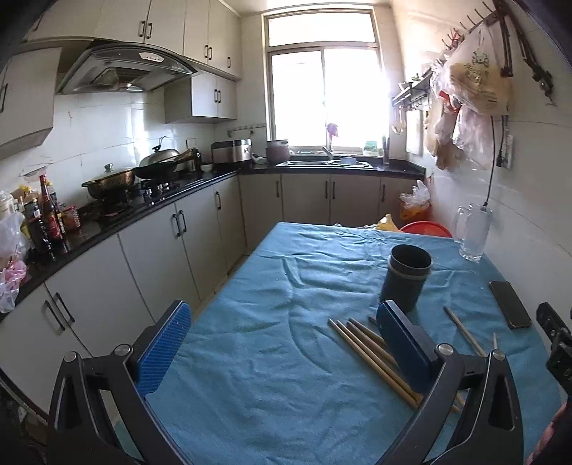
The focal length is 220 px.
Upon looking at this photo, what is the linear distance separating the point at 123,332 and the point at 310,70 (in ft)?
8.166

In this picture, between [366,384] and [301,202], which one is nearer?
[366,384]

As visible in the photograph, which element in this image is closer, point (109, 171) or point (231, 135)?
point (109, 171)

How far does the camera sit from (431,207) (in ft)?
3.867

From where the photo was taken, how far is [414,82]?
0.944 meters

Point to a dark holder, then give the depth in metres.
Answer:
(405,281), 0.310 metres

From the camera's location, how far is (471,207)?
0.442 m

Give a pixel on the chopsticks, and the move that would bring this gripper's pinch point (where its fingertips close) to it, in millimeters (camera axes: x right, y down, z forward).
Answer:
[364, 352], offset (116, 130, 140)

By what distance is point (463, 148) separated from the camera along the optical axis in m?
0.567

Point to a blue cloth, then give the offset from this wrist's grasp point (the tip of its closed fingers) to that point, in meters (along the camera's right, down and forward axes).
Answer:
[250,357], offset (-0.048, 0.135, 0.148)

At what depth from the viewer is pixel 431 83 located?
649 millimetres

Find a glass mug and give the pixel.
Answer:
(473, 232)

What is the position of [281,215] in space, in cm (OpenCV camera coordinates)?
(-2.4, -18.0, 173.7)

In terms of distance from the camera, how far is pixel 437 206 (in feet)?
3.568

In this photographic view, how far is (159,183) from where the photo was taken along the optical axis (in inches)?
46.76

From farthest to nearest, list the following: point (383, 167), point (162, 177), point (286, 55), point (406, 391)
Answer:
1. point (286, 55)
2. point (383, 167)
3. point (162, 177)
4. point (406, 391)

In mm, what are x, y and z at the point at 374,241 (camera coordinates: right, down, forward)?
(259, 10, 593)

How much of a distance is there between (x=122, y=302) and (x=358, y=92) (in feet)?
7.754

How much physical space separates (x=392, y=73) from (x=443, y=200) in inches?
53.53

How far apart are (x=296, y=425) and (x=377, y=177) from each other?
151.9 centimetres

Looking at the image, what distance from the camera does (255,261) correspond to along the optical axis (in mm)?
517

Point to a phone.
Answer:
[509,303]
